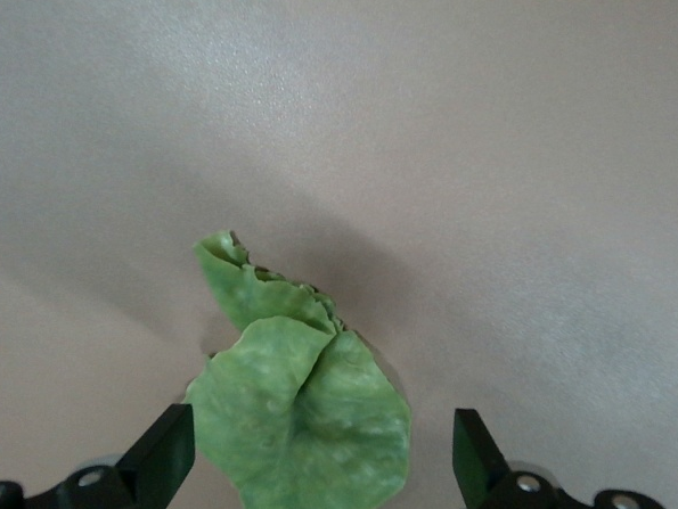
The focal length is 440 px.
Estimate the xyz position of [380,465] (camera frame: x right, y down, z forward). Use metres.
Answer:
(0.019, 0.100, 0.206)

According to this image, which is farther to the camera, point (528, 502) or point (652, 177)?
point (652, 177)

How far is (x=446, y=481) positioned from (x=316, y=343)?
10.0cm

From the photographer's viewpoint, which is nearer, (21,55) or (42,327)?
(21,55)

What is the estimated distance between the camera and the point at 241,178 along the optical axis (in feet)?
0.634

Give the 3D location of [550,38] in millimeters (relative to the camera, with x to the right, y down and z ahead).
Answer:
(85, -87, 176)

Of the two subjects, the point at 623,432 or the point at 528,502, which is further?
the point at 623,432

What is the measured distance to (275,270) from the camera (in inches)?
7.88

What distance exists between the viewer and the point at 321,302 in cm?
19.8

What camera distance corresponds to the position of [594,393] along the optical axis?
20.1cm

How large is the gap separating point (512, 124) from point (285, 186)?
0.099 m

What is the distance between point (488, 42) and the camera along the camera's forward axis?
177mm

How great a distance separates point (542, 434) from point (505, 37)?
179 millimetres

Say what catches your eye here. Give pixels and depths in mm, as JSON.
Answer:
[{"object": "leaf", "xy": [297, 412], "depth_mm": 204}]

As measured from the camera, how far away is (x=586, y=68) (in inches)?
6.96

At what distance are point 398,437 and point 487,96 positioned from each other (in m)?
0.157

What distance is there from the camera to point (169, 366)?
0.211 metres

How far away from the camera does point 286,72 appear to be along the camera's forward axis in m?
0.184
